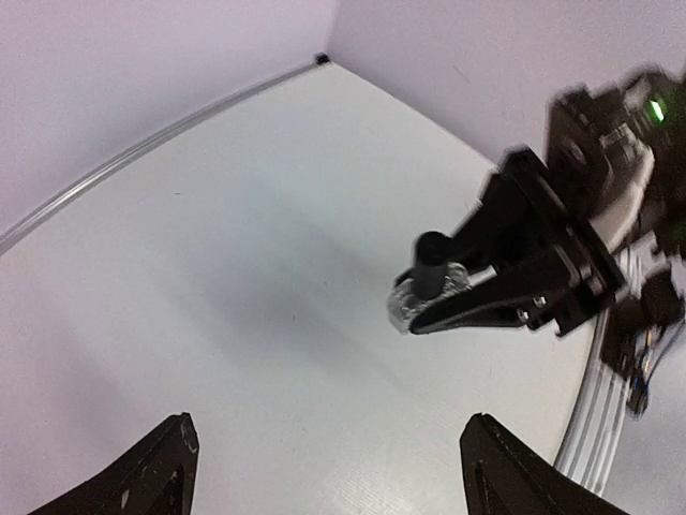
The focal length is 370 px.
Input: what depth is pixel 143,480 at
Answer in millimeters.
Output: Roughly 61 mm
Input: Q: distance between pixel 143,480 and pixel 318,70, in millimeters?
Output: Roughly 763 mm
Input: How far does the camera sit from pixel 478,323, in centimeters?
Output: Roughly 18.3 cm
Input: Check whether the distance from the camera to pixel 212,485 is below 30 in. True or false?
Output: True
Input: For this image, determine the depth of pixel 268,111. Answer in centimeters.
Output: Roughly 58.6 cm
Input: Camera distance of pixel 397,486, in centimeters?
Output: Roughly 31.1 cm
